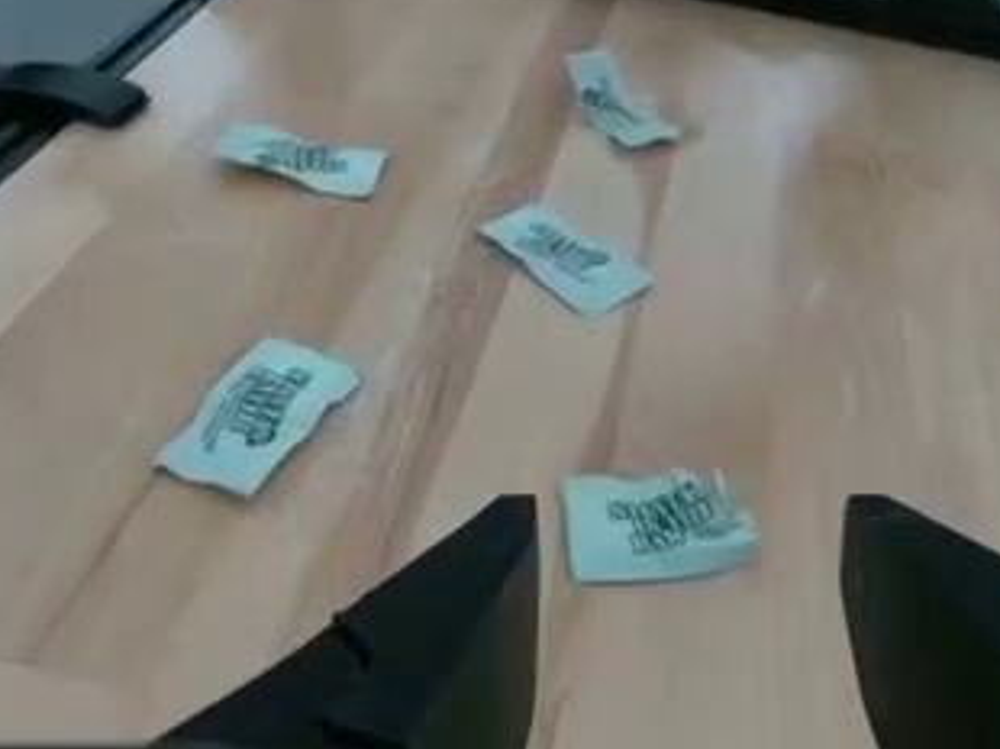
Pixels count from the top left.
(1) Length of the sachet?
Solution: 0.052 metres
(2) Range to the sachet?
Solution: 0.287 metres
